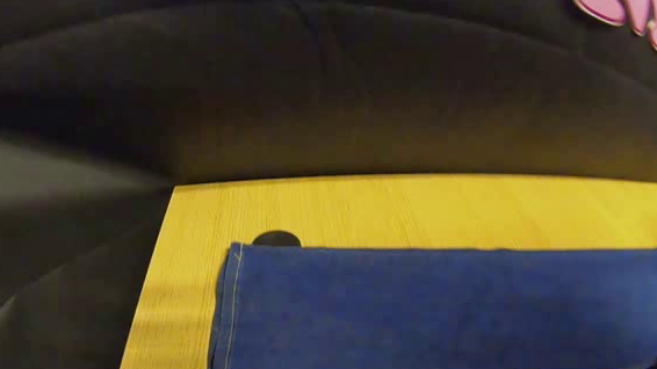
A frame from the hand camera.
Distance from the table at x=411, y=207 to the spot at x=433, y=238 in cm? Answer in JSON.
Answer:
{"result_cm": 6}
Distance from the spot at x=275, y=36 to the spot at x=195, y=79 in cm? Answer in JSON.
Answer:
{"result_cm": 9}
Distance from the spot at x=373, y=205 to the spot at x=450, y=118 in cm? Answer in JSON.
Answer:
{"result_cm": 15}
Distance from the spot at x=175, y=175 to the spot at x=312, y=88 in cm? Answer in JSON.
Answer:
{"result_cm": 22}
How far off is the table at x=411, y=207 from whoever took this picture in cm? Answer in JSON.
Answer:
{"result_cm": 45}
